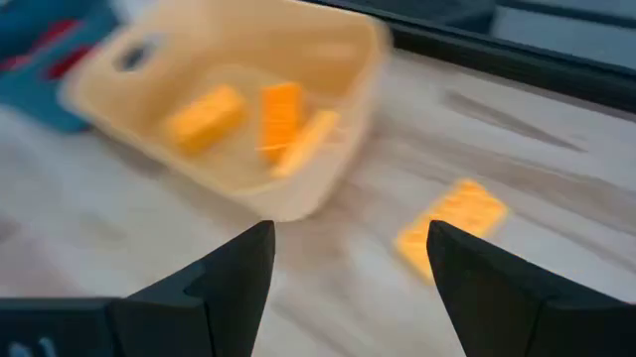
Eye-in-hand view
How do I get my jaws over to the orange bin at column 238, row 109? Need all three directions.
[1] left by 8 centimeters, then up by 1 centimeter, then forward by 19 centimeters [2] right by 8 centimeters, then up by 1 centimeter, then forward by 19 centimeters
[1] left by 8 centimeters, then up by 1 centimeter, then forward by 19 centimeters

In which direction and by how much should the end effector translate sideways to align with the yellow block at column 469, row 207?
[1] left by 8 centimeters [2] right by 8 centimeters
[2] right by 8 centimeters

How far is it, along the gripper's heading, from the fingertips to the yellow block at column 469, row 207?
[1] 6 centimeters [2] 4 centimeters [3] 9 centimeters
[3] 9 centimeters

